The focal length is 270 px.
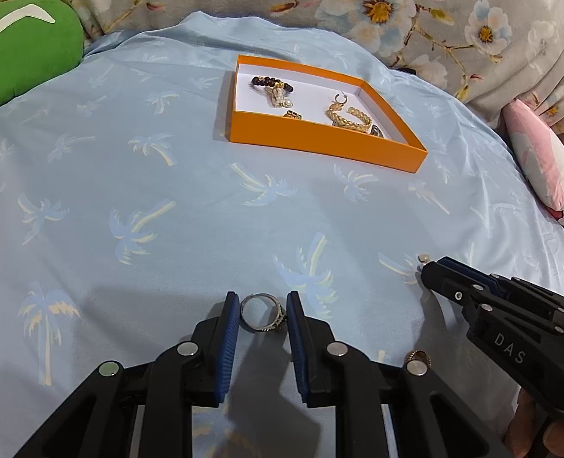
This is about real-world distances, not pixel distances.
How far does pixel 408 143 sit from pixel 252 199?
0.213 metres

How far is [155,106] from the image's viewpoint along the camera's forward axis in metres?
0.238

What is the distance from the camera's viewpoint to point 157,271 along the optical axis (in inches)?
5.02

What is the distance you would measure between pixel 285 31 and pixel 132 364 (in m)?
0.534

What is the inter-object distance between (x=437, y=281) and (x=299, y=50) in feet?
1.414

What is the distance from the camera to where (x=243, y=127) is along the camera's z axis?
209mm

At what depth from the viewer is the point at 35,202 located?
0.417ft

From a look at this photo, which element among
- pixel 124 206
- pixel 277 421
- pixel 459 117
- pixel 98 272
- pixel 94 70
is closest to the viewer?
pixel 277 421

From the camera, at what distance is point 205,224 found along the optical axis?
6.12 inches

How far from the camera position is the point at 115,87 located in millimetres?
249

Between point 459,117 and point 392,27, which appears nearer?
point 392,27

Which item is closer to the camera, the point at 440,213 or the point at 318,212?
the point at 318,212

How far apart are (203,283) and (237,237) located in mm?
36

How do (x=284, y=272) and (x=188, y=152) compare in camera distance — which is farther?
(x=188, y=152)

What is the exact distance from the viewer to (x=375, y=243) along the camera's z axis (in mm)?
180

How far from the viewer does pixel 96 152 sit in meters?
0.173

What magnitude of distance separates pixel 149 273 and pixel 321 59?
0.451m

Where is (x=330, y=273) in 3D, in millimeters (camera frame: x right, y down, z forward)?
(29, 26, 154)

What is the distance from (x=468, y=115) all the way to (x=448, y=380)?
69.9 cm

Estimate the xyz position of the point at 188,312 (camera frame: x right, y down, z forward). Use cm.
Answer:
(-4.5, 4.1, 11.8)

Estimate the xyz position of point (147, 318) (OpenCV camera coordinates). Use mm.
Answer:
(-64, 43, 110)

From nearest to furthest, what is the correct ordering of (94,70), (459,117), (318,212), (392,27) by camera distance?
(318,212), (94,70), (392,27), (459,117)

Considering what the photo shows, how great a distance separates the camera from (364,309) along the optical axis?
14.3 centimetres
